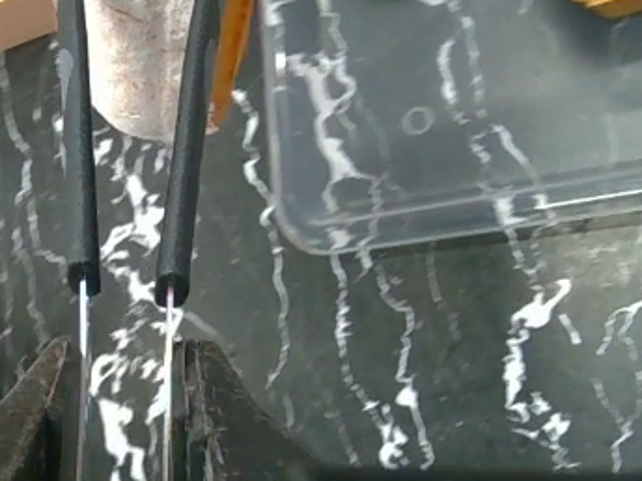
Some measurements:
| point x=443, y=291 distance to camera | 319 mm |
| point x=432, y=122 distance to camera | 331 mm |
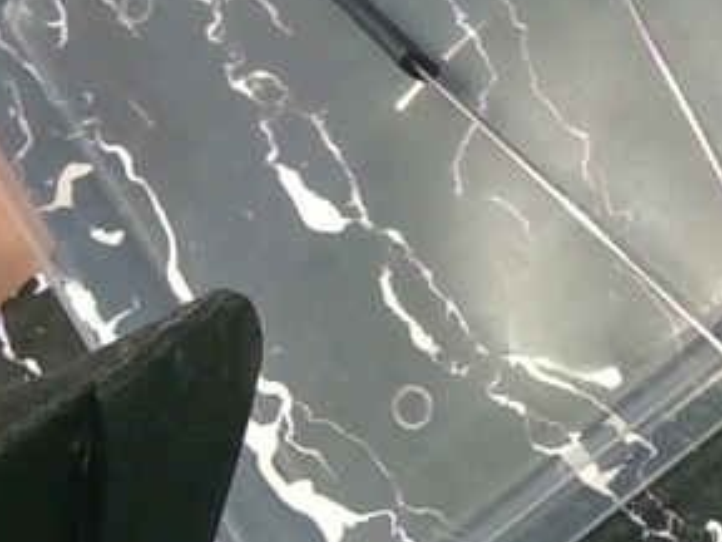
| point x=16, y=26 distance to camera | 347 mm |
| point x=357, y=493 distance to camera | 288 mm |
